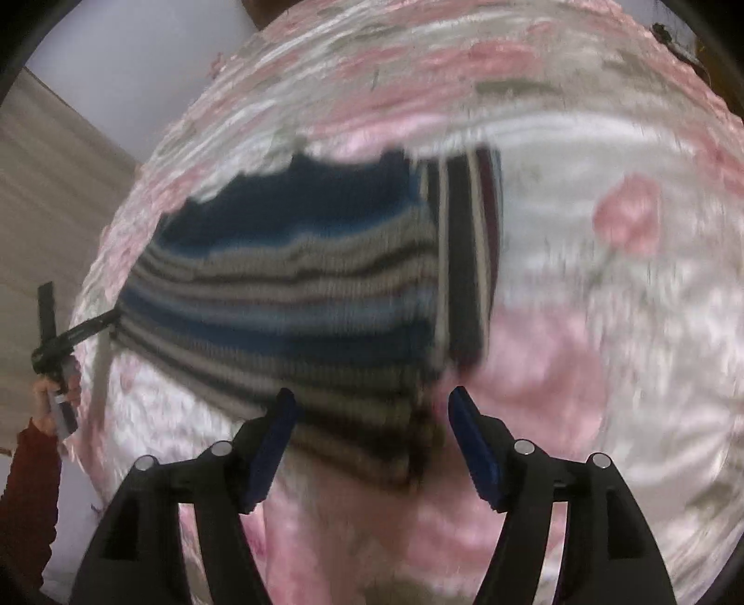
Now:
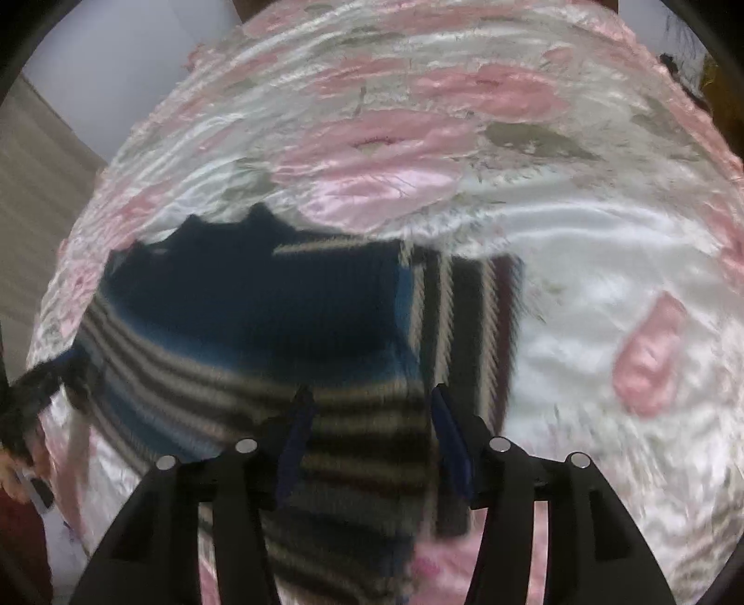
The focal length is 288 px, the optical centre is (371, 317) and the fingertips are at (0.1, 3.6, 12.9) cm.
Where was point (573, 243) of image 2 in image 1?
[546, 144]
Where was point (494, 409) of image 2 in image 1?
[488, 251]
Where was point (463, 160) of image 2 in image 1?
[457, 107]
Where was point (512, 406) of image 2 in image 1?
[504, 243]
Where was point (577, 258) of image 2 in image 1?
[551, 152]
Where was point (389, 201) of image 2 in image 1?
[401, 138]
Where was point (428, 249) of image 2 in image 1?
[430, 159]
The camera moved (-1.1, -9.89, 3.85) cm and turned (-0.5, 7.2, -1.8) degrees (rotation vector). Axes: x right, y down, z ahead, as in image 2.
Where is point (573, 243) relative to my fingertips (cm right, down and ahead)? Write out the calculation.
Match in image 1: (546, 144)
Lens distortion: too large to triangulate
Depth by eye: about 16.6 cm
Right of the camera: about 14.7 cm
Down from the camera: about -5.4 cm
From the fingertips = (right, down, depth) - fingertips = (14.7, -5.4, 16.6) - (0.1, 3.6, 12.9) = (14.6, -9.0, 3.7) cm
Would closing now pinch that exact spot? no
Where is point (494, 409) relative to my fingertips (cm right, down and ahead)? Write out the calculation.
Match in image 1: (488, 251)
Lens distortion: too large to triangulate
Depth by eye: about 13.8 cm
Right of the camera: about 6.5 cm
Down from the camera: about 4.9 cm
From the fingertips = (right, down, depth) - fingertips = (6.5, 4.9, 13.8) - (0.1, 3.6, 12.9) = (6.4, 1.3, 0.9) cm
Would closing now pinch that exact spot? no
